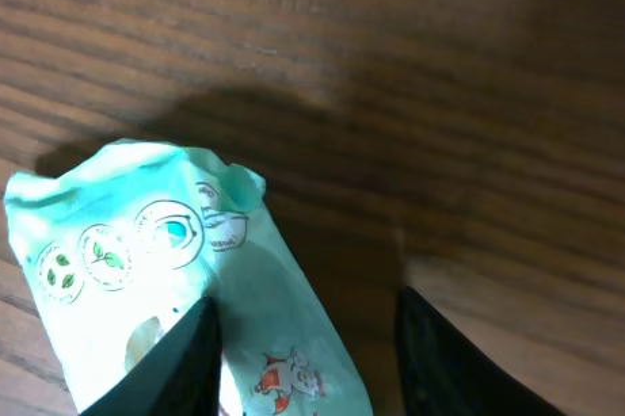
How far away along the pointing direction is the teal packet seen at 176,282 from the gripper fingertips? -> 0.2 inches
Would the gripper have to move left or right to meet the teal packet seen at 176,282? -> left
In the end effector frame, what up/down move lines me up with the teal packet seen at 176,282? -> up: 0.4 inches
